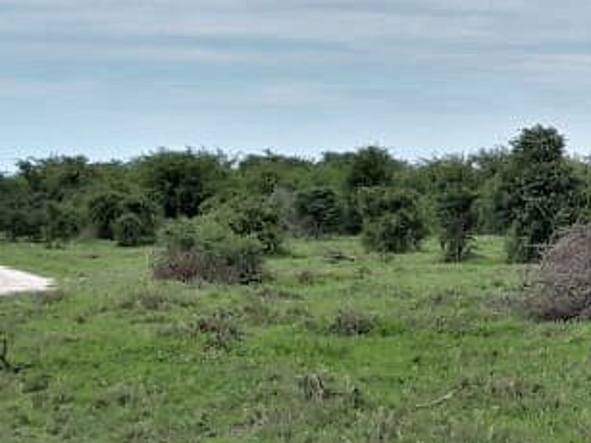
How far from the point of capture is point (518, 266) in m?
36.2

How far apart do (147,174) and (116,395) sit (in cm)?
4357

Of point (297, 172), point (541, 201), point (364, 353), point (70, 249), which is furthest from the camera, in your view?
point (297, 172)

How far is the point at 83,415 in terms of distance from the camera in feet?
56.0

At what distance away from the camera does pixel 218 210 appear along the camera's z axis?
3962cm

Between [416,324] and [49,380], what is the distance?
630 centimetres

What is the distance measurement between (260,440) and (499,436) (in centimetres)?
193

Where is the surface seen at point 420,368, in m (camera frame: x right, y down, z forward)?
(1.31, 1.54, 19.37)

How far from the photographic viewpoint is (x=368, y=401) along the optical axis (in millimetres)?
16493

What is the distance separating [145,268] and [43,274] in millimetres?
3322

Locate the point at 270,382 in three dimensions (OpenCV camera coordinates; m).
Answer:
(-0.23, 1.55, 18.12)

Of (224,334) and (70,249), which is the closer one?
(224,334)

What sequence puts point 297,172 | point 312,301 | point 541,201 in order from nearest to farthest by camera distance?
point 312,301, point 541,201, point 297,172

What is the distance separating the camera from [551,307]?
25.7 m

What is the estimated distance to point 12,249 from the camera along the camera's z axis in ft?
205

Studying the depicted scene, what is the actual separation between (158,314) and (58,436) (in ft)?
37.1

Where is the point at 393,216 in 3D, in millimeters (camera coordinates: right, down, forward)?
(2499, -122, 46927)

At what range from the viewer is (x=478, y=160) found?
45.1 m

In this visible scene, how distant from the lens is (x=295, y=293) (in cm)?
3182

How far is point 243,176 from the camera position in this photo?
61101 mm

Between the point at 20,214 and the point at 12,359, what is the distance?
49.5 metres

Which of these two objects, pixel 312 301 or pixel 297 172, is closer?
pixel 312 301

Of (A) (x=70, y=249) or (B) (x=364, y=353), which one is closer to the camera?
(B) (x=364, y=353)
